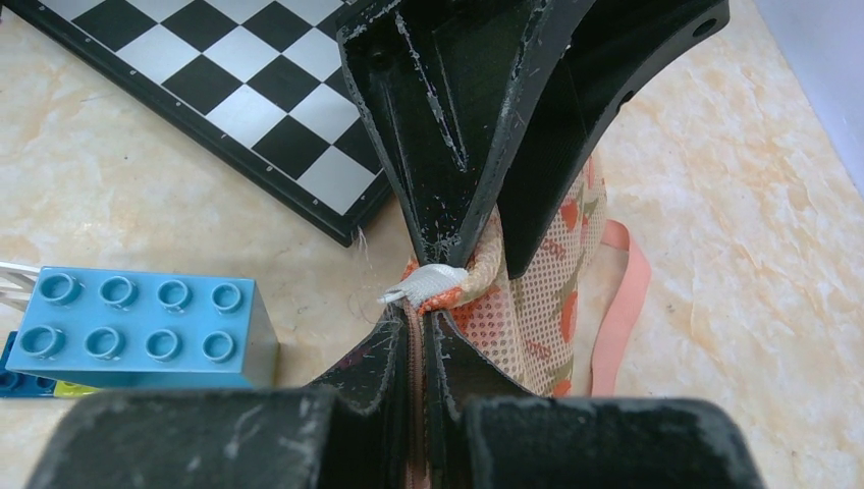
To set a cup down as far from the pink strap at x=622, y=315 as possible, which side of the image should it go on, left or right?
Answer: left
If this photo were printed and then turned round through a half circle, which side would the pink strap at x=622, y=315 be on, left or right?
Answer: left
